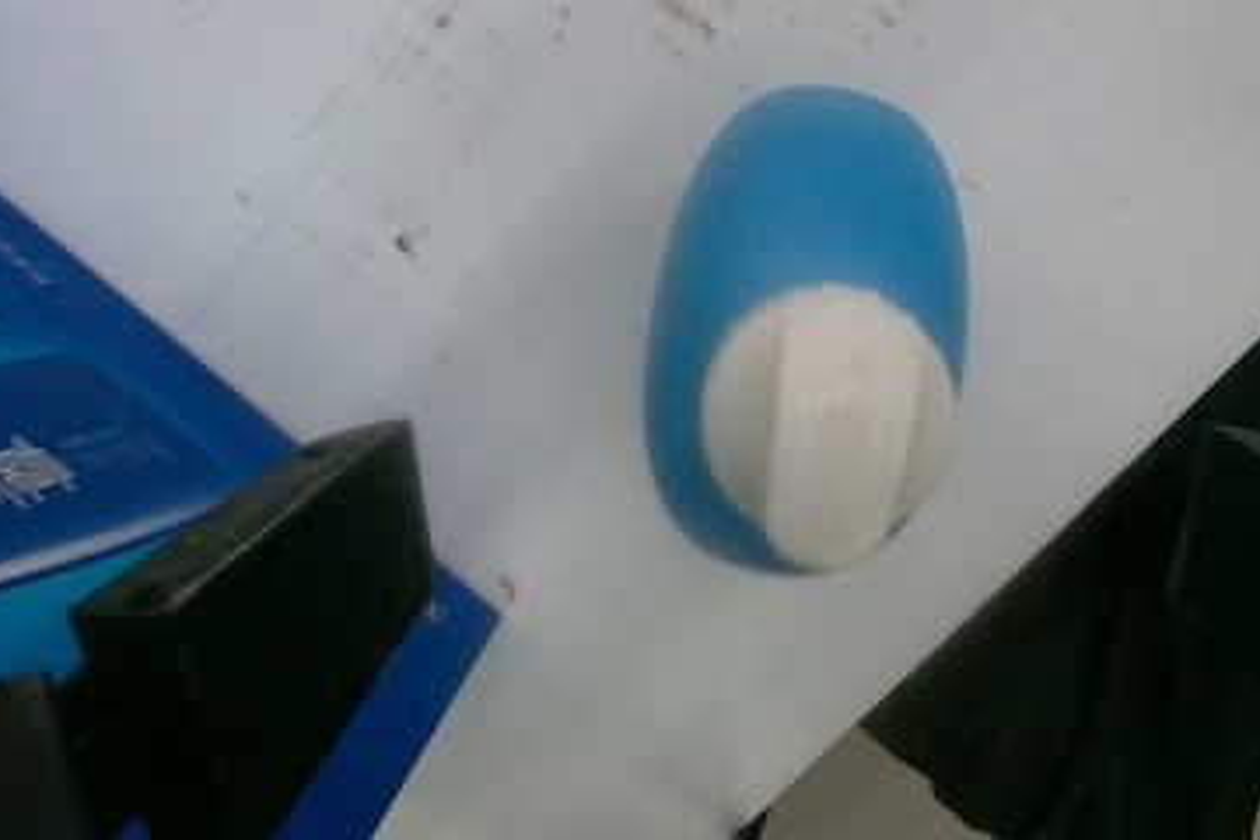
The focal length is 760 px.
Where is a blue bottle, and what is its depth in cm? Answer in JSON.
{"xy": [810, 306], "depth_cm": 9.5}
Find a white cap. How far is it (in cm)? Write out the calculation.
Position in the image: (831, 393)
Edges: (739, 506), (919, 326)
Apparent span = sqrt((919 - 739)^2 + (506 - 326)^2) = 255 px
Actual span: about 3.2 cm
Distance from the camera = focal length * actual span / apparent span = 760 * 3.2 / 255 = 9.5 cm
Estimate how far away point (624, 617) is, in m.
0.30
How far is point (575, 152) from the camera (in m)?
0.27
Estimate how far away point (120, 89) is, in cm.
25.9
